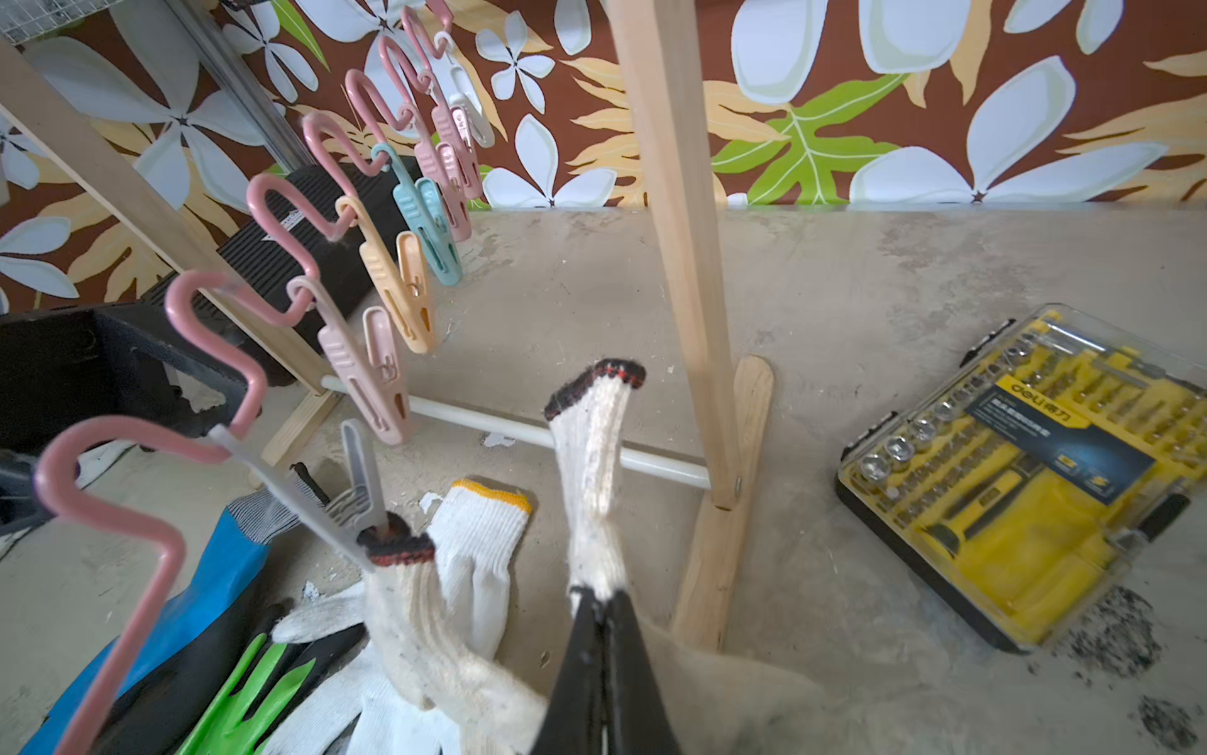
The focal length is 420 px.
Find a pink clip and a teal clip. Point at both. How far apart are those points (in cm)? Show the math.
Pink clip: at (379, 397), depth: about 18.6 cm
Teal clip: at (417, 195), depth: about 23.3 cm
Gap across the image: about 10.1 cm
Depth gap = 23.3 - 18.6 = 4.7 cm
Total distance = sqrt(gap across the image^2 + depth gap^2) = sqrt(10.1^2 + 4.7^2) = 11.1 cm
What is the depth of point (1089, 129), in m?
0.365
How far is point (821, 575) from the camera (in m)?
0.256
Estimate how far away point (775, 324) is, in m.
0.377
